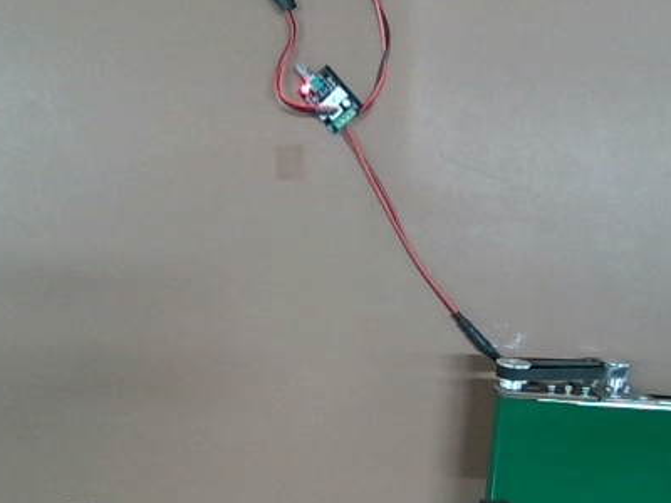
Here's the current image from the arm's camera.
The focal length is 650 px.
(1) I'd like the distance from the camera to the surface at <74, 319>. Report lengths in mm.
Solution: Maybe 576 mm.
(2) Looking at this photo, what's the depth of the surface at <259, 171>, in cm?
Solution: 57.2 cm.
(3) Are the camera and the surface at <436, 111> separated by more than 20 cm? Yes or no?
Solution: Yes.
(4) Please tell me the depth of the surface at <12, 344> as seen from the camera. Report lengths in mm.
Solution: Depth: 576 mm.
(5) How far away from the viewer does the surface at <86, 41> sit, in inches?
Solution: It's roughly 21.9 in from the lens.
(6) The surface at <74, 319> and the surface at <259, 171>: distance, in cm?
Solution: Close to 21.1 cm.
